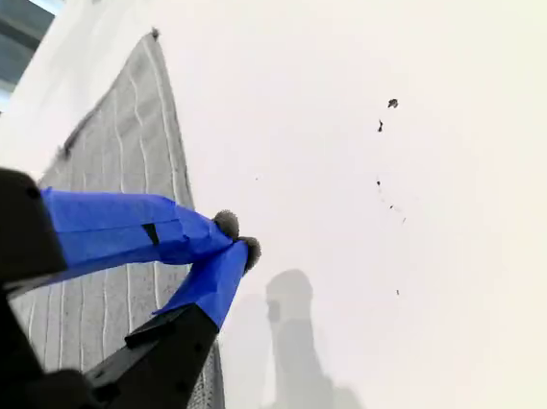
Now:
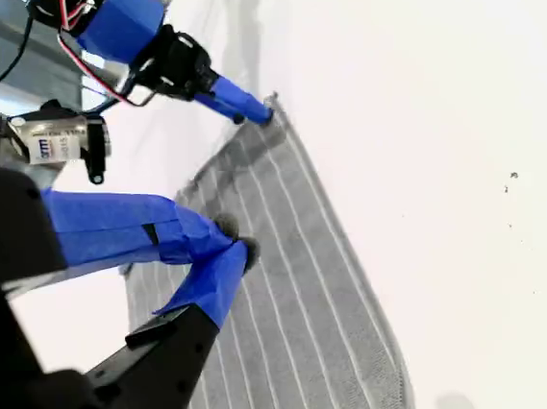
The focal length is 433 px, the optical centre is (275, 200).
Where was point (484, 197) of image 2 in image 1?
[350, 140]
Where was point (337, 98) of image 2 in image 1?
[214, 29]
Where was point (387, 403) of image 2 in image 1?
out of view
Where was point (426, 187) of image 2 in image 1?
[284, 133]
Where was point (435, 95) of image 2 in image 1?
[314, 5]
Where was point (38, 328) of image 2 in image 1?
out of view
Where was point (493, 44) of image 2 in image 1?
out of view
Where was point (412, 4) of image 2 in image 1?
out of view
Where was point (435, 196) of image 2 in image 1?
[292, 145]
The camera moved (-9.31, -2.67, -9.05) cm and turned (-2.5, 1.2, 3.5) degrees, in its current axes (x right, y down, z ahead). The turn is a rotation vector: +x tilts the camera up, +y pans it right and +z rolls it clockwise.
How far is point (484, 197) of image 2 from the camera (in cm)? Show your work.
Same point in image 1: (350, 140)
Lens distortion: small
With the camera's turn undone = (350, 140) rotated by (2.5, -1.2, -3.5) degrees = (337, 117)
Disparity in x = 337 − 484 = -147 px
Pixels from centre = 337 − 275 = 62 px
Depth = (focal length × move right − pixels from centre × move ahead) ÷ disparity = (433 × (-9.31) − 62 × (-9.05)) ÷ (-147) = (-4031.23 − (-561.1)) ÷ (-147) = -3470.13 ÷ (-147) = 23.6 cm
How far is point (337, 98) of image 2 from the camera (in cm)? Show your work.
Same point in image 1: (214, 29)
Lens distortion: small
With the camera's turn undone = (214, 29) rotated by (2.5, -1.2, -3.5) degrees = (192, 11)
Disparity in x = 192 − 337 = -145 px
Pixels from centre = 192 − 275 = -83 px
Depth = (focal length × move right − pixels from centre × move ahead) ÷ disparity = (433 × (-9.31) − (-83) × (-9.05)) ÷ (-145) = (-4031.23 − 751.15) ÷ (-145) = -4782.38 ÷ (-145) = 33.0 cm
